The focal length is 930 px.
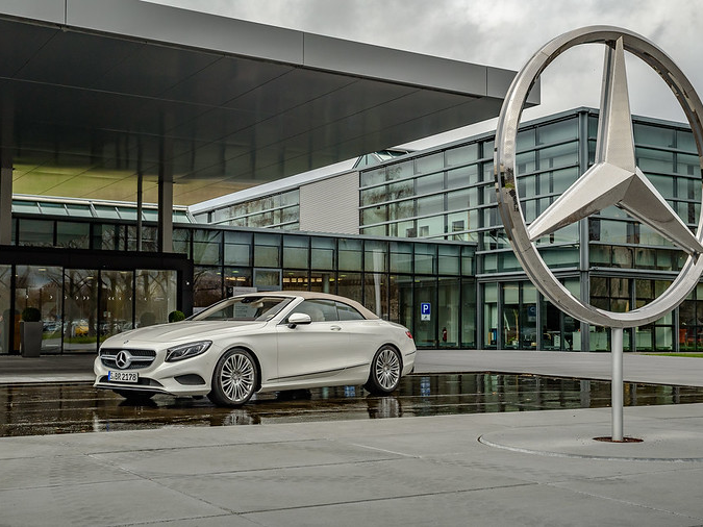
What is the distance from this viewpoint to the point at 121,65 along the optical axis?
1721 centimetres

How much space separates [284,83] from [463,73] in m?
3.58

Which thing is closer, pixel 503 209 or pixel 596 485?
pixel 596 485

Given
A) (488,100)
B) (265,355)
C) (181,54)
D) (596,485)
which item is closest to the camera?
(596,485)

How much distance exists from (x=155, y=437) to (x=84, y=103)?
13.1 metres

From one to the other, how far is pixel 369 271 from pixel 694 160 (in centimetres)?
1442

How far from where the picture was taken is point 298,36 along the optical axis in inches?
660

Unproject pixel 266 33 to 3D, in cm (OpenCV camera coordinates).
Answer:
(-151, -406, 1646)

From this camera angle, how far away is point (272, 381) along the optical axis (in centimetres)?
1267

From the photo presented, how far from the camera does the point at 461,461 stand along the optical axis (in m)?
7.43

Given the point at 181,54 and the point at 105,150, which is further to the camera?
the point at 105,150

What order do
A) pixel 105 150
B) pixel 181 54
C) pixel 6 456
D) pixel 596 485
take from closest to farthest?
pixel 596 485 < pixel 6 456 < pixel 181 54 < pixel 105 150

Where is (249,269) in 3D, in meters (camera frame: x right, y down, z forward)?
(-3.94, 0.22, 36.03)

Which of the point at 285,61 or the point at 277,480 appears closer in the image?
the point at 277,480

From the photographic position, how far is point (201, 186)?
32.4m

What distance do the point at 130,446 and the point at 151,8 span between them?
9444mm

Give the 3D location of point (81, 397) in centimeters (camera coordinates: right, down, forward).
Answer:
(-396, 196, 1373)

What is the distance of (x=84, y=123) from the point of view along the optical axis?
22.3 m

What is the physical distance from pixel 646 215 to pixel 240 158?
1913 cm

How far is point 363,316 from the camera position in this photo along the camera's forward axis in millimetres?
14280

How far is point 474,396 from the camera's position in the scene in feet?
47.2

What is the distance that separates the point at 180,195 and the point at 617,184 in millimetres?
27532

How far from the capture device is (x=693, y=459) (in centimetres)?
744
